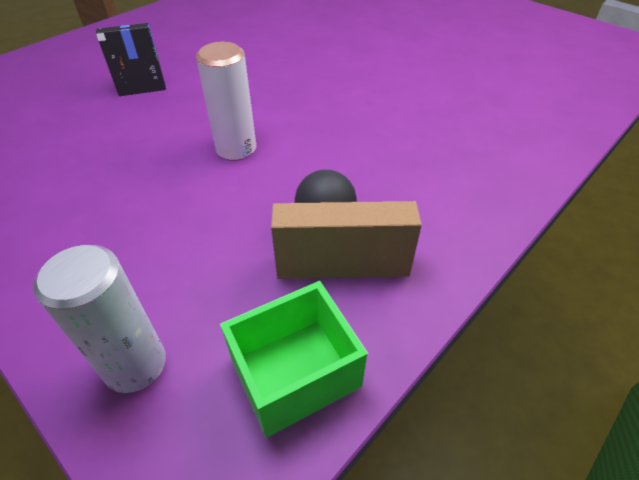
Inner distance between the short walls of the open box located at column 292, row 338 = 0.078 meters
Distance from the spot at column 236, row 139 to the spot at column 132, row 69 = 0.238 meters
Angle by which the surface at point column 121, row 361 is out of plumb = 0°
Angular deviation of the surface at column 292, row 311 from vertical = 0°
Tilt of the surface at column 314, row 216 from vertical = 90°
